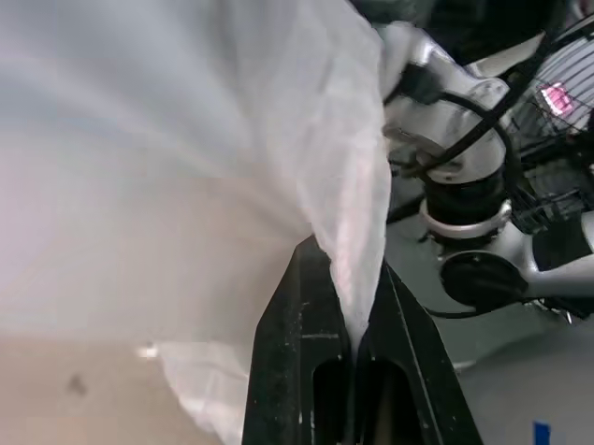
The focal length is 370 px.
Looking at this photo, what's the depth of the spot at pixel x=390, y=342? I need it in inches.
2.4 inches

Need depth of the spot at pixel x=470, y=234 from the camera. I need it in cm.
27.7 centimetres

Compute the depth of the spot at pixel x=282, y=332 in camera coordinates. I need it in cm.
6.3 centimetres

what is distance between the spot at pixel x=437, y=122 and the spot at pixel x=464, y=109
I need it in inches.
0.8 inches

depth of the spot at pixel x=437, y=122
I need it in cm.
22.1 centimetres

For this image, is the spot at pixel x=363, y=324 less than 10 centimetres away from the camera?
yes

